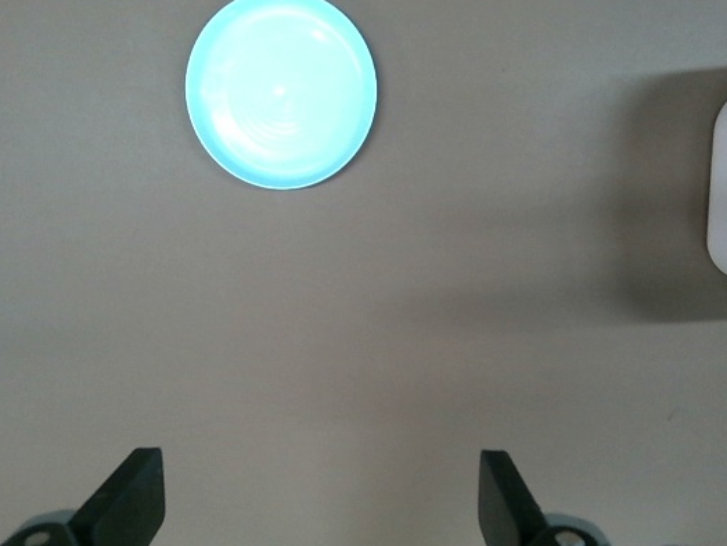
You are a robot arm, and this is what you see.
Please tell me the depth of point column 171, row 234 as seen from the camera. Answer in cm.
Approx. 56.2 cm.
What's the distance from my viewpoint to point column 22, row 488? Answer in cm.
Approx. 62.0 cm.
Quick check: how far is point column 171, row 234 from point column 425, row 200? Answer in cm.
Approx. 26.9 cm.
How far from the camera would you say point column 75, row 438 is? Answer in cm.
Approx. 60.7 cm.
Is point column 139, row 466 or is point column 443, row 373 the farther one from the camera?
Point column 443, row 373.
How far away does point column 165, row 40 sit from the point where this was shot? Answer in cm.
Approx. 52.5 cm.
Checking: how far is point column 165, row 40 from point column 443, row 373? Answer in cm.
Approx. 44.7 cm.
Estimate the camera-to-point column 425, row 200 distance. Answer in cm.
Approx. 55.5 cm.
